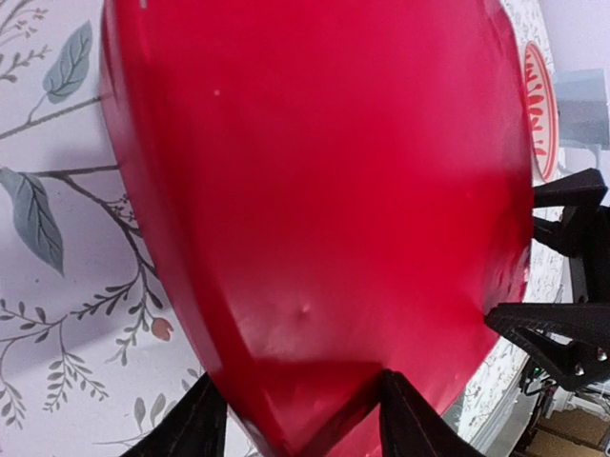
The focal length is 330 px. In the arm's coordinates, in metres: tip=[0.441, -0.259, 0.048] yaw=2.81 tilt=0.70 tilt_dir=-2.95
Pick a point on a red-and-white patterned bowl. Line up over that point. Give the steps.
Red-and-white patterned bowl: pixel (539, 109)
Spot straight below the gripper: (303, 388)
Gap right in the image ~ 0.272 m
Gap up in the image ~ 0.139 m
Image right, in the arm's axes = (cos(yaw), sin(yaw)) = (cos(2.81), sin(2.81)) = (-0.946, 0.326)
Image up, in the arm's axes = (-sin(yaw), cos(yaw)) = (-0.326, -0.946)
Move = gap right * image right + gap up * image up = 0.272 * (-0.946, 0.326) + 0.139 * (-0.326, -0.946) = (-0.303, -0.043) m
Goal = tip + move = (0.441, -0.259) + (-0.303, -0.043) = (0.138, -0.302) m
Length of the move = sqrt((-0.303)**2 + (-0.043)**2) = 0.306 m
Lined up before the move (within 0.02 m)? 0.306 >= 0.02, so no
